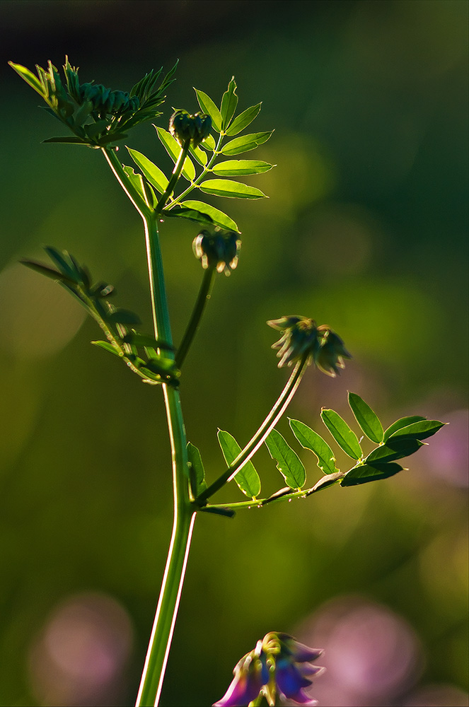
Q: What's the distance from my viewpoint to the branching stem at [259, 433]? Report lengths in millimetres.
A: The branching stem at [259, 433] sits about 172 mm away.
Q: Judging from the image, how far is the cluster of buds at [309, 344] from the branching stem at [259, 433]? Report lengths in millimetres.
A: About 17 mm.
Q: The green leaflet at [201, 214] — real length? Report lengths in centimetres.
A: Around 1.4 cm, longest side.
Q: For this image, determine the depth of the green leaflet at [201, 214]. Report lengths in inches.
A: Looks like 7.7 in.
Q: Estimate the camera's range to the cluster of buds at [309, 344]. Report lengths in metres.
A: Somewhere near 0.174 m.
